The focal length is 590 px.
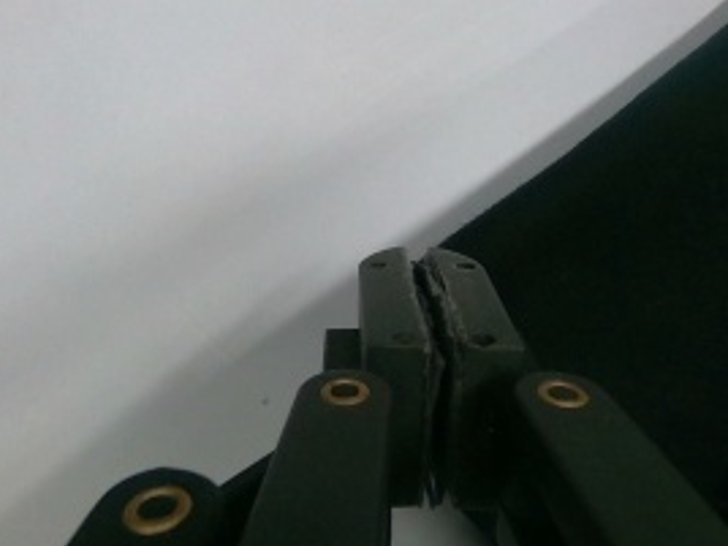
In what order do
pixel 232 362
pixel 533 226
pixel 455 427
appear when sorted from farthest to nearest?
1. pixel 533 226
2. pixel 232 362
3. pixel 455 427

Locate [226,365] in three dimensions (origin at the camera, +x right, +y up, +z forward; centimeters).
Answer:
(-3.4, -2.3, 14.5)

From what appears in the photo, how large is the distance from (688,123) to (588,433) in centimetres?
17.2

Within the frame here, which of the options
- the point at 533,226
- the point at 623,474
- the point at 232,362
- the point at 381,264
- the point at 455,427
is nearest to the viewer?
the point at 623,474

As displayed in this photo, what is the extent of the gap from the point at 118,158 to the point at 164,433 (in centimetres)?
8.0

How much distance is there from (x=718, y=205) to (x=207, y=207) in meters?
0.159

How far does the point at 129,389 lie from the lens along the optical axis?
5.51 inches

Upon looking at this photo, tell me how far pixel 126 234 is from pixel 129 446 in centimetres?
5.6

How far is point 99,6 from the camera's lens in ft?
0.625

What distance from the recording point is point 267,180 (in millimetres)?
169

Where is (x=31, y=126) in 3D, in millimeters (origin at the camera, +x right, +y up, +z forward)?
(-97, 43, 168)

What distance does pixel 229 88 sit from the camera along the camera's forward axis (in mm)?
182

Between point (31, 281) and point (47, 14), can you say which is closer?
point (31, 281)

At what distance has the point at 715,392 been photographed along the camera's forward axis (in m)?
0.157

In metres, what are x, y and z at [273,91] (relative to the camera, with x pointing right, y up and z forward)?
(-0.029, 0.057, 0.183)

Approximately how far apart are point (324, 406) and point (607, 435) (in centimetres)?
3.2

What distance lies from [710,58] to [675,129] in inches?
1.61

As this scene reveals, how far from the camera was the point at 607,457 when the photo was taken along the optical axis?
61 millimetres

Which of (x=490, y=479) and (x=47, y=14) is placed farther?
(x=47, y=14)

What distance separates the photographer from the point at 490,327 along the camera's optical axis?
0.085 m

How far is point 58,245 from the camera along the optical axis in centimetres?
15.4

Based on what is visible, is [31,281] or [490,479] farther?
[31,281]

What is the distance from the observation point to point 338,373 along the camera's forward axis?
0.077 metres
